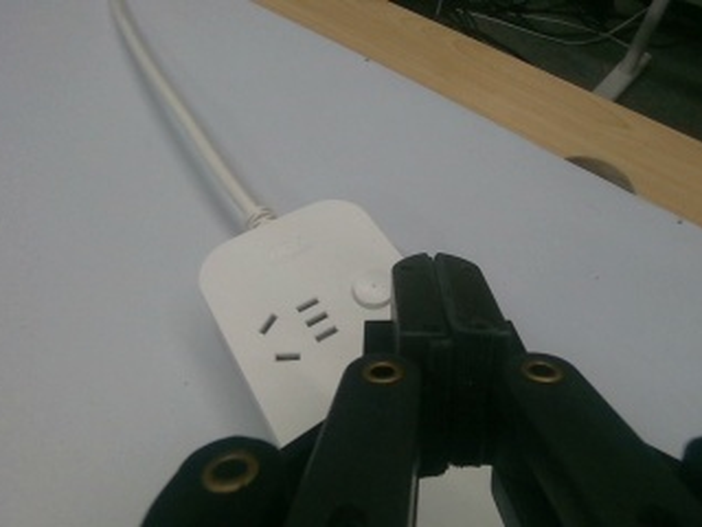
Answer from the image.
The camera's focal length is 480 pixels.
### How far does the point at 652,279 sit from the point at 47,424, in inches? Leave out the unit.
9.7

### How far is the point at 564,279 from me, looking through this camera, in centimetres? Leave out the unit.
20.3

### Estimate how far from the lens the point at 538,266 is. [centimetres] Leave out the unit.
20.7

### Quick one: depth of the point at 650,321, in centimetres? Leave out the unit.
19.2

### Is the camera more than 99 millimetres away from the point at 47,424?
Yes

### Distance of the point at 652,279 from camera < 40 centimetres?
Yes

